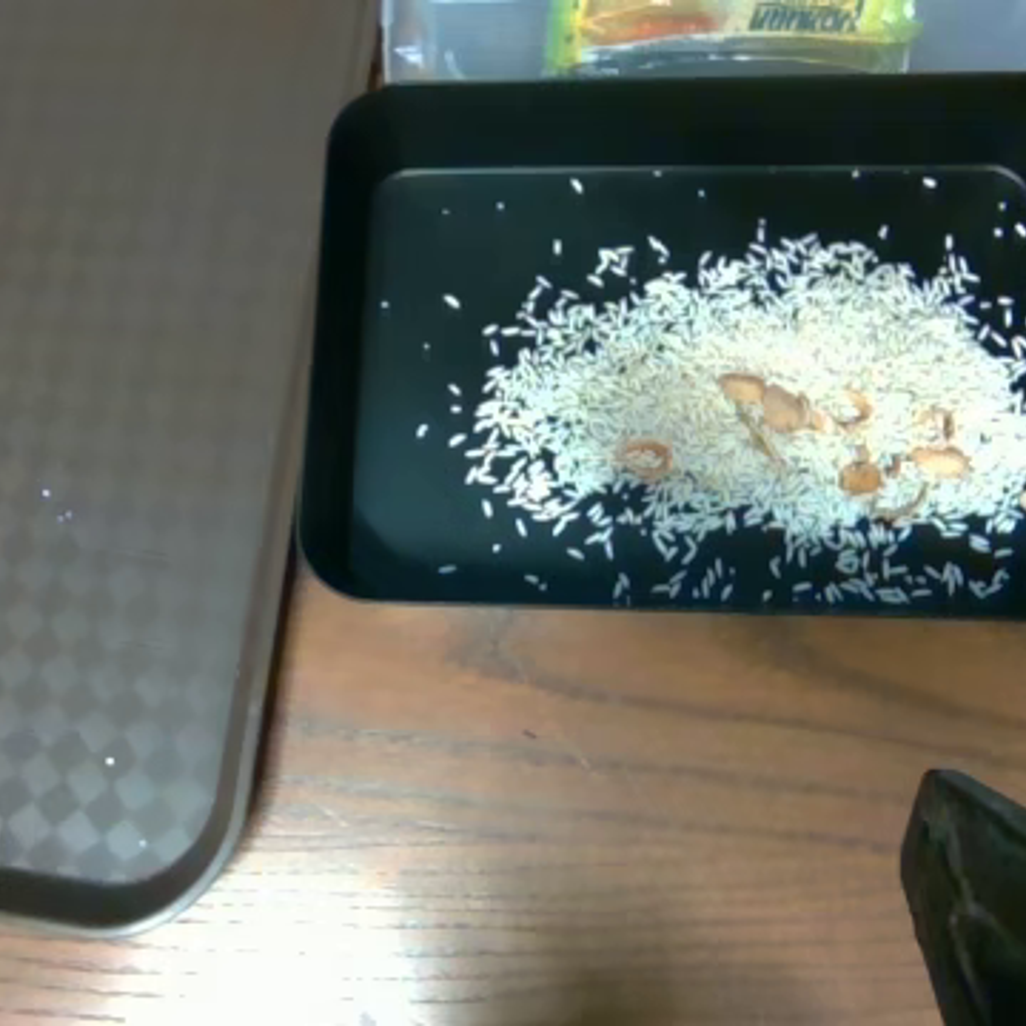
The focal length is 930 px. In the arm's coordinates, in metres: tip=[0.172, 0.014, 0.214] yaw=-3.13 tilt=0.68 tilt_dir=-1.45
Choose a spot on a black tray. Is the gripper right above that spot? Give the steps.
Black tray: at (796, 155)
Where the gripper would land: (496, 775)
Error right in the picture ~ 0.115 m
Error up in the picture ~ 0.225 m
Picture right, in the arm's axes = (cos(yaw), sin(yaw)) = (cos(-3.13), sin(-3.13)) = (-1.000, -0.012)
Picture up, in the arm's axes = (-sin(yaw), cos(yaw)) = (0.012, -1.000)
Move = error right * picture right + error up * picture up = 0.115 * (-1.000, -0.012) + 0.225 * (0.012, -1.000) = (-0.112, -0.226) m
Goal = tip + move = (0.172, 0.014) + (-0.112, -0.226) = (0.060, -0.212) m
Length of the move = sqrt((-0.112)**2 + (-0.226)**2) = 0.252 m
Lined up (within 0.02 m)? 0.252 >= 0.02, so no
